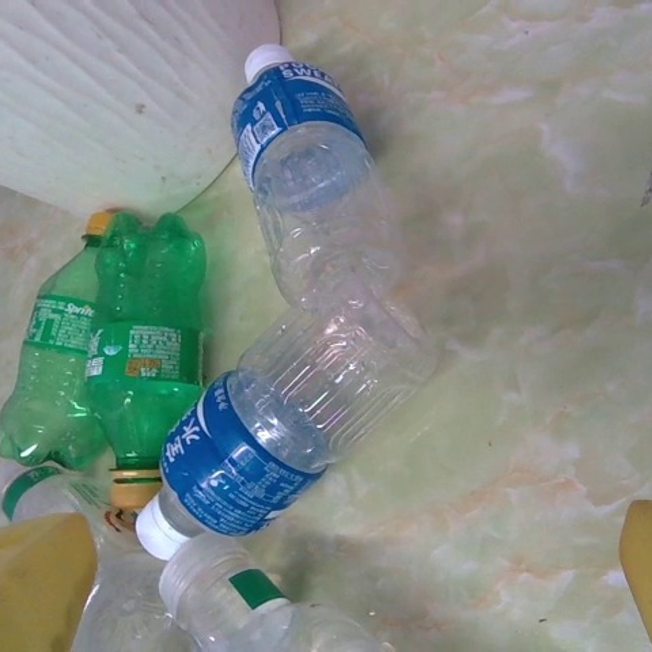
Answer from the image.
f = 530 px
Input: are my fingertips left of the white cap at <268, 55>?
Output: no
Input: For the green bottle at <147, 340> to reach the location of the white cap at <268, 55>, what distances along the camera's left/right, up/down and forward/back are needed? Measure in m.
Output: 0.060 m right / 0.160 m up / 0.020 m forward
